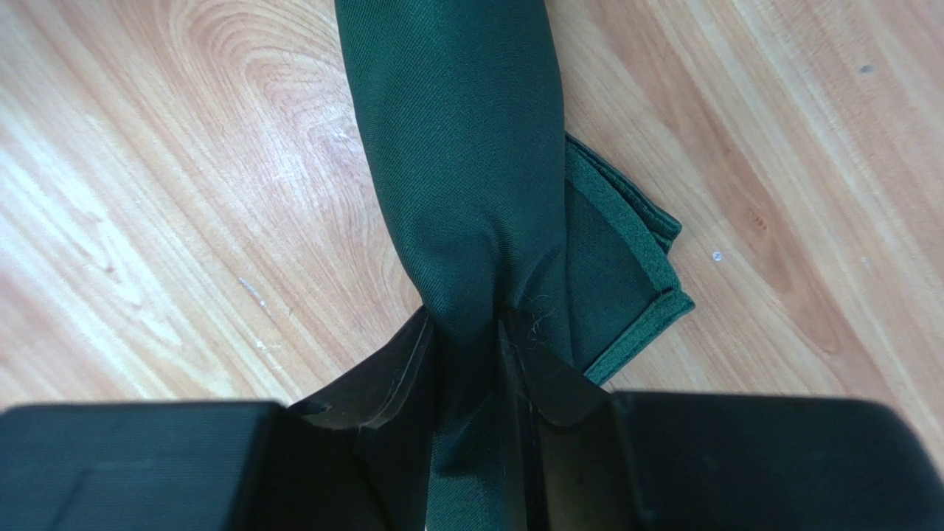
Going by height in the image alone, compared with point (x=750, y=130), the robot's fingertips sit lower.
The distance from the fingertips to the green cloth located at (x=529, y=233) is 4 cm.
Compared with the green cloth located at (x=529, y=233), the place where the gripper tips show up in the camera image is lower.
